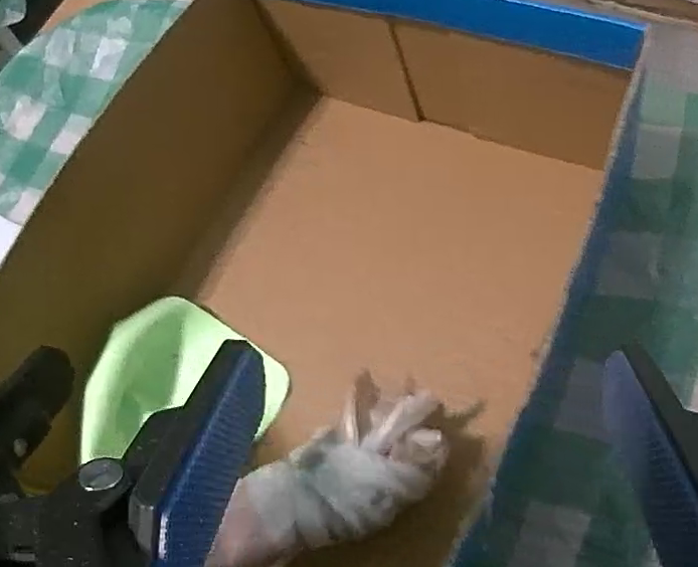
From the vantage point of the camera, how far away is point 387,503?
0.246 metres

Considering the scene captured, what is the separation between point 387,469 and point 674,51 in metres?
0.775

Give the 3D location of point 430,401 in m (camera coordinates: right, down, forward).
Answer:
(0.036, 0.054, 0.277)

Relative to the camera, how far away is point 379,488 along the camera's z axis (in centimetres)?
24.4

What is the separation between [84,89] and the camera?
0.469 m

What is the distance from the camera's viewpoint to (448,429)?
0.934 ft

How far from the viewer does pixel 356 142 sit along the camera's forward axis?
36.5 cm

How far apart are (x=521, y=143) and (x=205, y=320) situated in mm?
200

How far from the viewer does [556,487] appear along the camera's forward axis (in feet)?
0.833

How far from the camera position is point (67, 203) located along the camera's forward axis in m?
0.279

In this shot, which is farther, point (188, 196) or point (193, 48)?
point (188, 196)

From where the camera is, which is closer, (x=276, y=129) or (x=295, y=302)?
(x=295, y=302)

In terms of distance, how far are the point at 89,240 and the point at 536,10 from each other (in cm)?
23.9

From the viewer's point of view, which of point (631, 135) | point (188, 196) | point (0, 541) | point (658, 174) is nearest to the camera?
point (0, 541)

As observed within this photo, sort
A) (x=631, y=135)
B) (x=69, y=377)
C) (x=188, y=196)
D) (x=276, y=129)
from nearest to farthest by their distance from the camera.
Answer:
(x=69, y=377) → (x=631, y=135) → (x=188, y=196) → (x=276, y=129)

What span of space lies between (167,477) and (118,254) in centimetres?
25.8

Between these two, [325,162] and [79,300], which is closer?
[79,300]

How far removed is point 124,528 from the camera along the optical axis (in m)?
0.078

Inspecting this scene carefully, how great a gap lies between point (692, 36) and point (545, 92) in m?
0.669

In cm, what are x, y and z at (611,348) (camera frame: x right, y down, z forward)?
(12.0, 3.3, 26.9)

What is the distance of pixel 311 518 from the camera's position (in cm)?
24.2

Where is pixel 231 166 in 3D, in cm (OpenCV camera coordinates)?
(-7.2, -7.0, 37.0)

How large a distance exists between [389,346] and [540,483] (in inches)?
3.94
